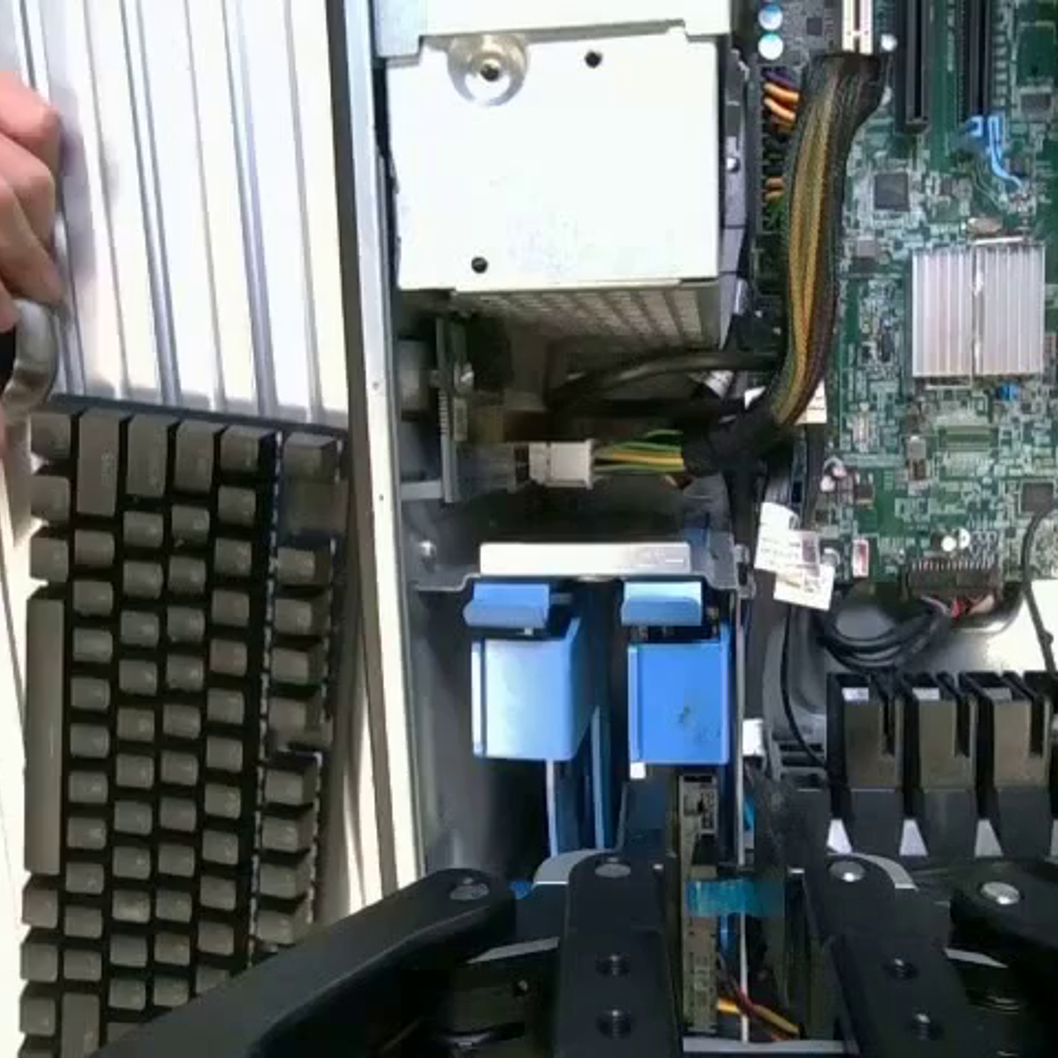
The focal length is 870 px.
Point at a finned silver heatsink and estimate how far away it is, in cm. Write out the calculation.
Pixel: (979, 309)
Edges: (977, 241), (977, 378)
Apparent span = 378 - 241 = 137 px
Actual span ≈ 4.6 cm
Distance from the camera = focal length · actual span / apparent span = 870 · 4.6 / 137 = 29.2 cm
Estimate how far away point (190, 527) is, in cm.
32.2
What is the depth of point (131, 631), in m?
0.330
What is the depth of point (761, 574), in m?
0.258
